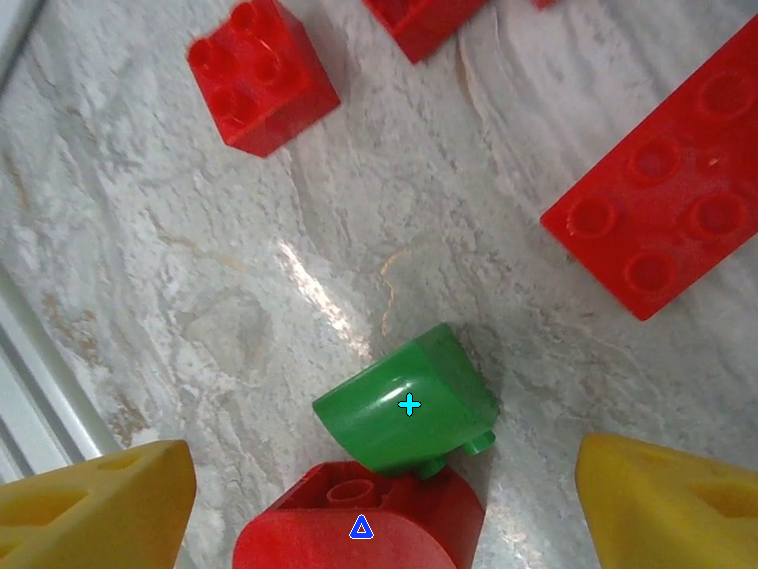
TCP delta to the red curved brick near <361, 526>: 0.005 meters left; 0.024 meters down; 0.003 meters forward
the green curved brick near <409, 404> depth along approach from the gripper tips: 0.018 meters
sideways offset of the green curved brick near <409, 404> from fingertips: 0.006 meters right
